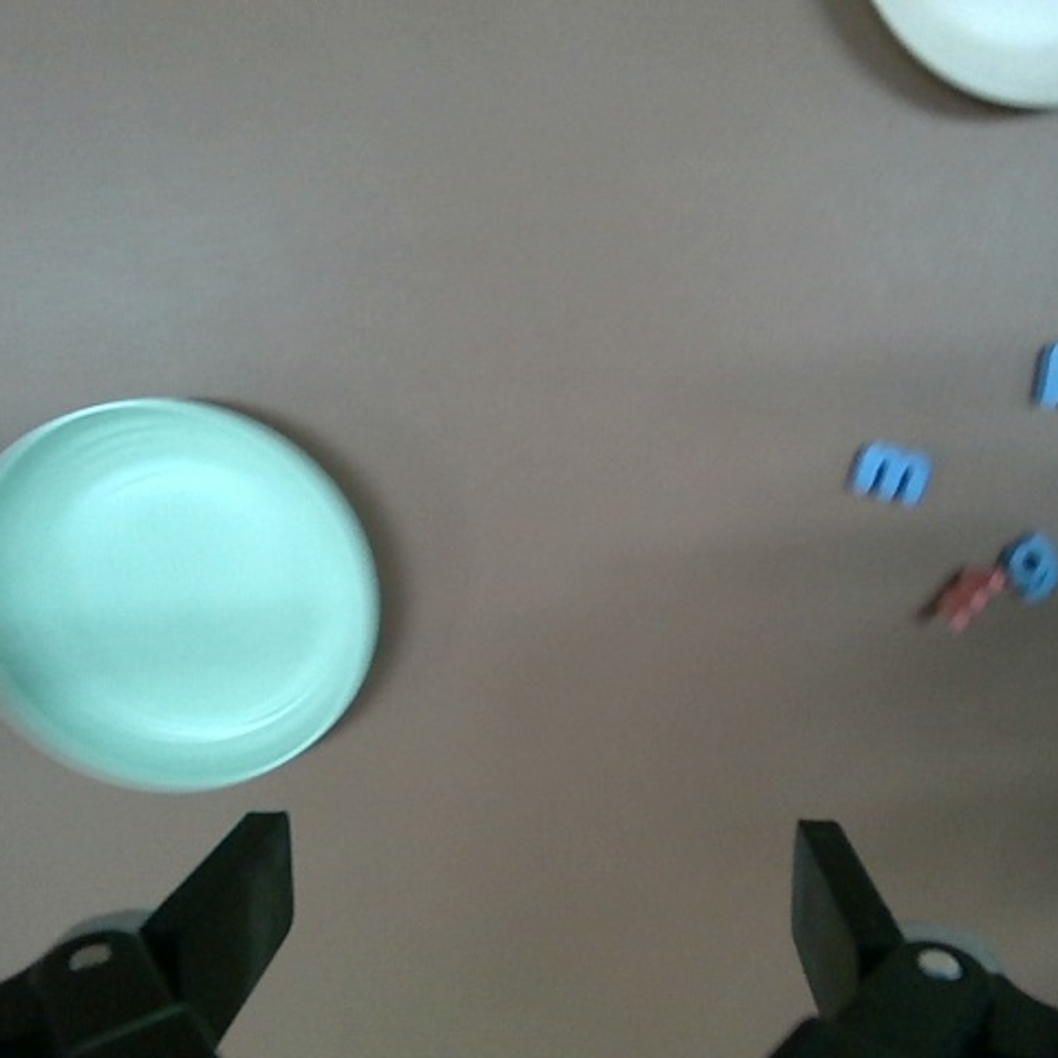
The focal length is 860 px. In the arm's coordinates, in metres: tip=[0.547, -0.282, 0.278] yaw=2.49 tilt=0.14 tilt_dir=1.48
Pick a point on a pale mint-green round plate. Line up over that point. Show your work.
Pale mint-green round plate: at (162, 574)
Spot straight below the gripper: (535, 543)
Error right in the image ≈ -0.192 m
Error up in the image ≈ -0.009 m
Image right, in the arm's axes = (cos(yaw), sin(yaw)) = (cos(2.49), sin(2.49)) = (-0.795, 0.606)
Image up, in the arm's axes = (-sin(yaw), cos(yaw)) = (-0.606, -0.795)
Move = error right × image right + error up × image up = -0.192 × (-0.795, 0.606) + (-0.009) × (-0.606, -0.795) = (0.158, -0.109) m
Goal = tip + move = (0.547, -0.282) + (0.158, -0.109) = (0.705, -0.391) m
Length of the move = √(0.158² + (-0.109)²) = 0.192 m
Lined up to begin with (within 0.02 m)? 0.192 ≥ 0.02, so no
